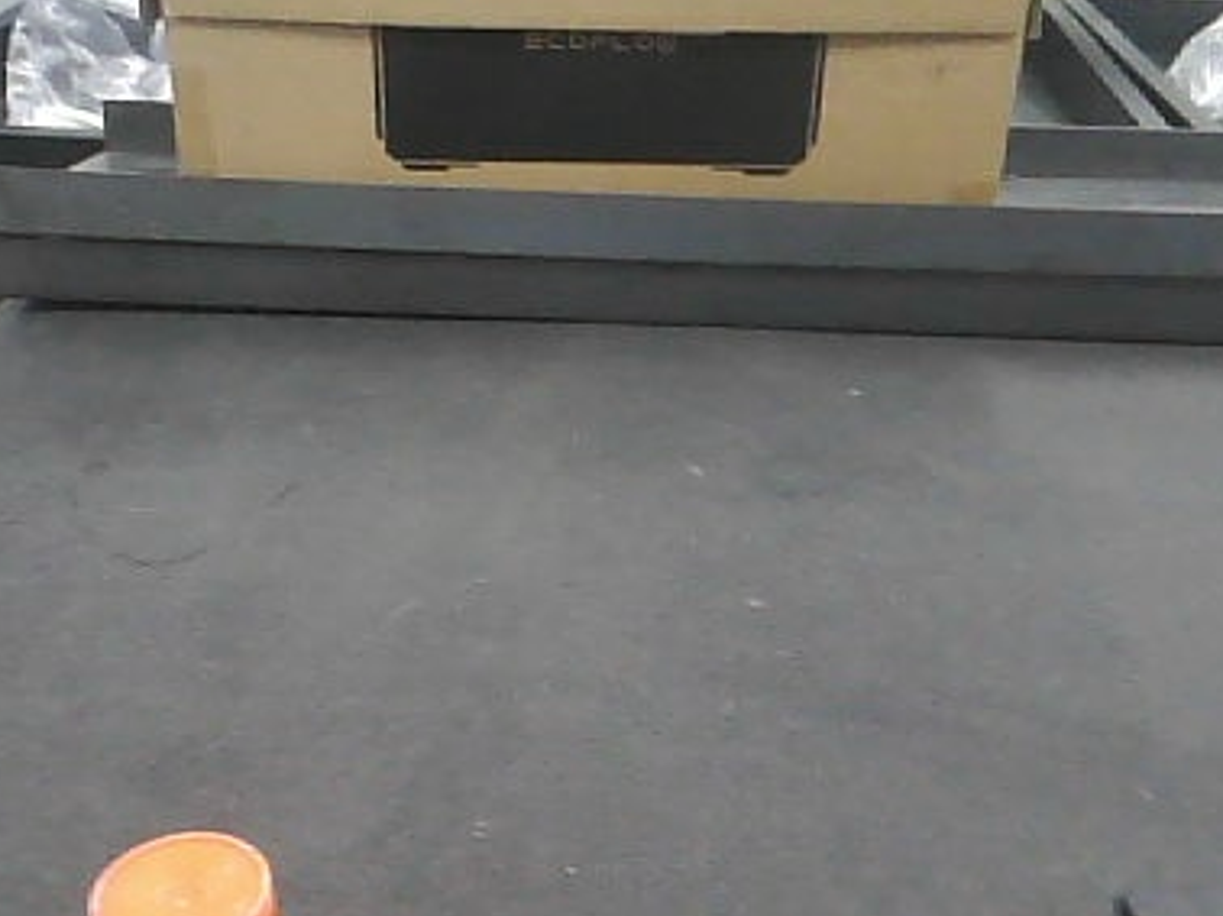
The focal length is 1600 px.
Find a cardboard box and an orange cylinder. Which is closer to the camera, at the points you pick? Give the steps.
Cardboard box: pixel (509, 8), depth ~ 83.9 cm
Orange cylinder: pixel (186, 914), depth ~ 40.1 cm
Compare the depths: 40.1 < 83.9
Closer to the camera: orange cylinder
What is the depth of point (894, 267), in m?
0.883
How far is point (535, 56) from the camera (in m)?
0.858
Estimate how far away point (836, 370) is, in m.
0.863
